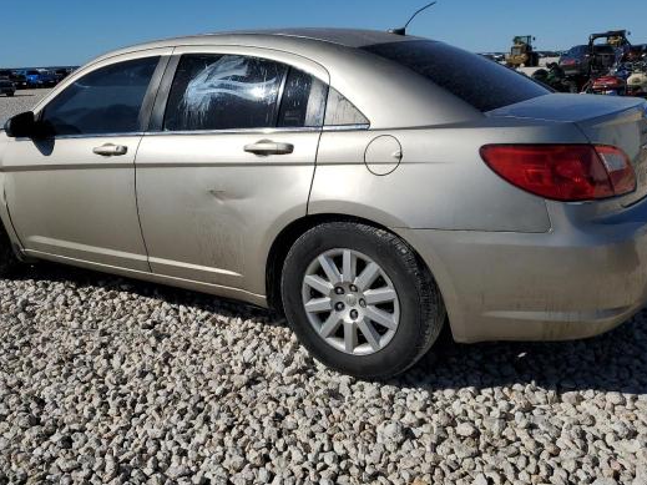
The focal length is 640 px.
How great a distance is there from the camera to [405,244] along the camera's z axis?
2.78 meters

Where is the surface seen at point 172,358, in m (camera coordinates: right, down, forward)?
(-0.81, 0.62, 3.42)

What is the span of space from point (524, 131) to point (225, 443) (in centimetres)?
174

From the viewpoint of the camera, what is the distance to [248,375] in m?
3.19

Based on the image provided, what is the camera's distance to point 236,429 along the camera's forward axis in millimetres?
2737

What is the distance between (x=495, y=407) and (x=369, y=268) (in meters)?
0.81

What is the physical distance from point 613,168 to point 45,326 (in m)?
3.26

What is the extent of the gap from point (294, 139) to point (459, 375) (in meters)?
1.37

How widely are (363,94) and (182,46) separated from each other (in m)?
1.28

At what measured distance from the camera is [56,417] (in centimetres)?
290

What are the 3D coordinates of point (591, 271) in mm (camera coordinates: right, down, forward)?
(1028, 110, 2516)

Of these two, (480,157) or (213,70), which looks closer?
(480,157)

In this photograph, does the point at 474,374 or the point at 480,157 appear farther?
the point at 474,374

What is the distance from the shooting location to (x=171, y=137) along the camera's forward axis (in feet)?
11.2

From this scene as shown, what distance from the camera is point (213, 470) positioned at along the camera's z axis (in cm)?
248

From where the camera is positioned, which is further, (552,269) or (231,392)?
(231,392)

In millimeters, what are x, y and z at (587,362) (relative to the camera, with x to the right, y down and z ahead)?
(1270, 575, 3156)

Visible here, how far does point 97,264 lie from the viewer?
3952 mm

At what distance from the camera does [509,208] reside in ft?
8.33

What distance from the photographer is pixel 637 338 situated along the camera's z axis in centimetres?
335

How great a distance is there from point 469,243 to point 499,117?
21.7 inches
